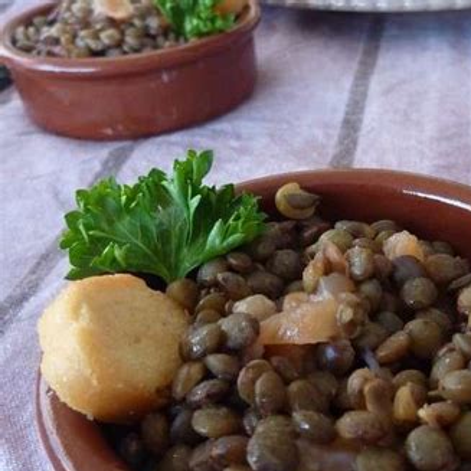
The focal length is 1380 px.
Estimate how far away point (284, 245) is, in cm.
28.0
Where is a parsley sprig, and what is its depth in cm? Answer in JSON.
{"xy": [159, 222], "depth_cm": 27.3}
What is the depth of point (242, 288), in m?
0.26
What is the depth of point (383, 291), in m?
0.26
